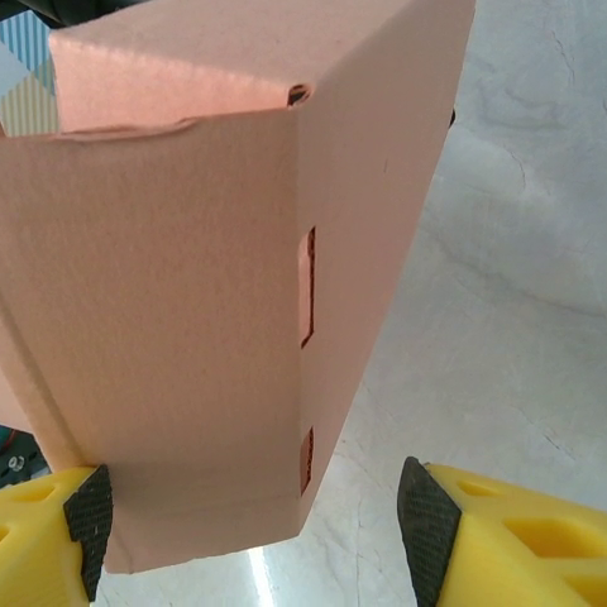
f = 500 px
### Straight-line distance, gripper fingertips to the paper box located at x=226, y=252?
The fingertips are 4.8 cm from the paper box located at x=226, y=252.

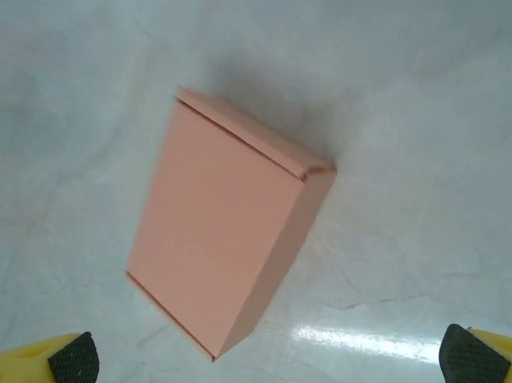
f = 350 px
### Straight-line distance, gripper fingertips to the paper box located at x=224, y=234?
The fingertips are 12.5 cm from the paper box located at x=224, y=234.

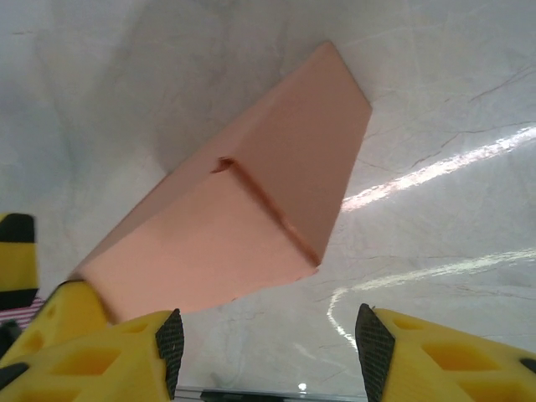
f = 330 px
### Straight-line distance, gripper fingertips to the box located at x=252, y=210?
The fingertips are 3.4 cm from the box located at x=252, y=210.

